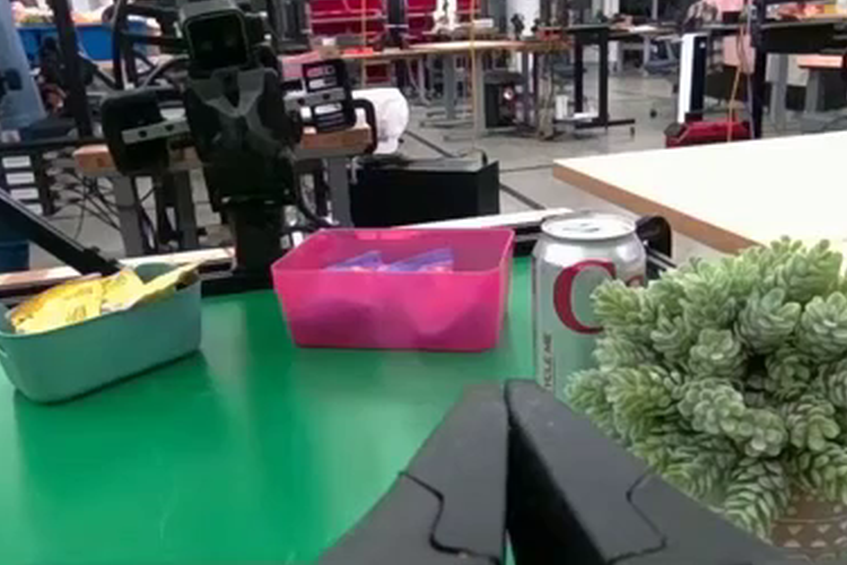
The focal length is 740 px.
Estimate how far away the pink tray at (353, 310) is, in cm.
58.9
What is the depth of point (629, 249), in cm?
41.8
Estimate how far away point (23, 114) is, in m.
2.027
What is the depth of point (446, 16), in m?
4.316
